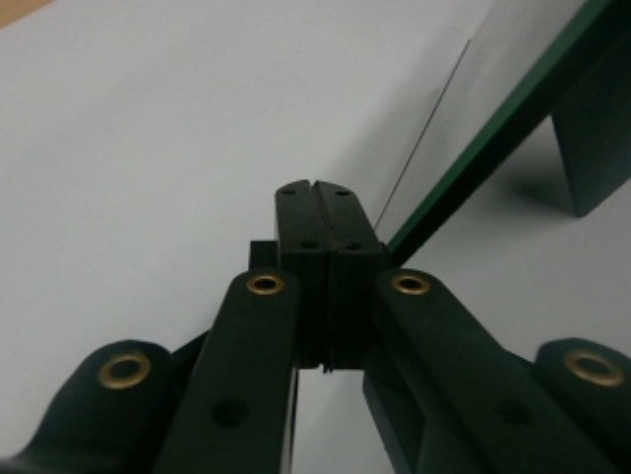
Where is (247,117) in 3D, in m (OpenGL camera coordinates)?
(-0.036, 0.062, -0.220)

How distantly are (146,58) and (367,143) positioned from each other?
15.0 cm

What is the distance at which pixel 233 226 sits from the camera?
0.174m

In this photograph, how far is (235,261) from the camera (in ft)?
0.538

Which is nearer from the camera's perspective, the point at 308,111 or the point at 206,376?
the point at 206,376

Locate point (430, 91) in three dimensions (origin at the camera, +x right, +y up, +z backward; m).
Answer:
(0.062, 0.079, -0.238)

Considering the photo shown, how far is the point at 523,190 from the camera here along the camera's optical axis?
7.65 inches

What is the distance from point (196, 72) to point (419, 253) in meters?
0.169

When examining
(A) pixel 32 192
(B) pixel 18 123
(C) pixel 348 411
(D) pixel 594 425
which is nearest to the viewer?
(D) pixel 594 425

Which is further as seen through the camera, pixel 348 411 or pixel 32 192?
pixel 32 192

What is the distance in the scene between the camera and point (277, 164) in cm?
19.8

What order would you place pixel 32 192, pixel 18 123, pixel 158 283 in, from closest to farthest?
pixel 158 283 < pixel 32 192 < pixel 18 123

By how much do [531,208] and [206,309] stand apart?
14.1cm

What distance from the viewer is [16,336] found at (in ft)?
0.465

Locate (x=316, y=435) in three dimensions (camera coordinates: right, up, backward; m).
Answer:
(0.000, -0.060, -0.129)

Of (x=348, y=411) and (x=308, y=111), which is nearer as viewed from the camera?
(x=348, y=411)

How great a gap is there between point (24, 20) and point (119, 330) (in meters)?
0.268

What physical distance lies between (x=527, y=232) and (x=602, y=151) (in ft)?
0.133

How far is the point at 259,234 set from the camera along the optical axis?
0.567ft

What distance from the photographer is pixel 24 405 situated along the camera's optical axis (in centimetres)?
12.7

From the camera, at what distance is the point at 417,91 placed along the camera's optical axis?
0.781 ft

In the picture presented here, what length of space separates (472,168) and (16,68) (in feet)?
0.948

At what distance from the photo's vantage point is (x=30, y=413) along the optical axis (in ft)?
0.413
